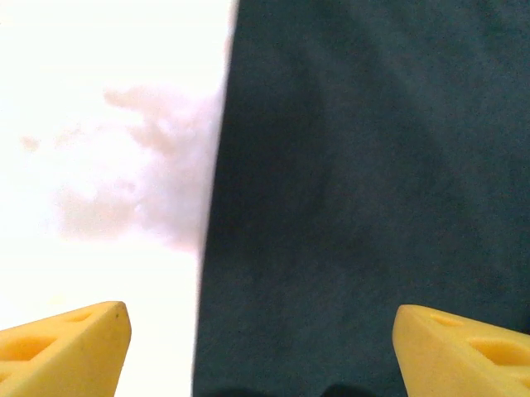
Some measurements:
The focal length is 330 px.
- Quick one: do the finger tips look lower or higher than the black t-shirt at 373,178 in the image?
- lower
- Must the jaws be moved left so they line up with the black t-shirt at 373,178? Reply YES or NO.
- NO
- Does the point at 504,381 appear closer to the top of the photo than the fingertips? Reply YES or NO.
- NO
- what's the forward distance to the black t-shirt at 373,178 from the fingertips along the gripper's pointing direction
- 12.2cm
